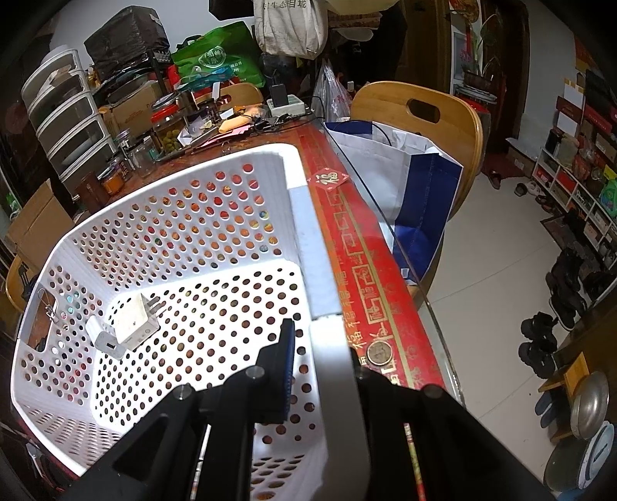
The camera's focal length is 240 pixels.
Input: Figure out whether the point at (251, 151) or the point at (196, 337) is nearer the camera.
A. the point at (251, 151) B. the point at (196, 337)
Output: A
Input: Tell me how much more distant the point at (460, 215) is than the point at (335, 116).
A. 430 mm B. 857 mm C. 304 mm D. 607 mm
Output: D
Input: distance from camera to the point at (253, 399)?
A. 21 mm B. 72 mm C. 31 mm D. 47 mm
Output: B
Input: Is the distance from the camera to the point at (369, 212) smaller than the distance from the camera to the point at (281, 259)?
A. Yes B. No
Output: B
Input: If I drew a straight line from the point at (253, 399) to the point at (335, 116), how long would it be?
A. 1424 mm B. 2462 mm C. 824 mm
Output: C
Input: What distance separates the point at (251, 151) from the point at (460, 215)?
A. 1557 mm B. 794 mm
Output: A
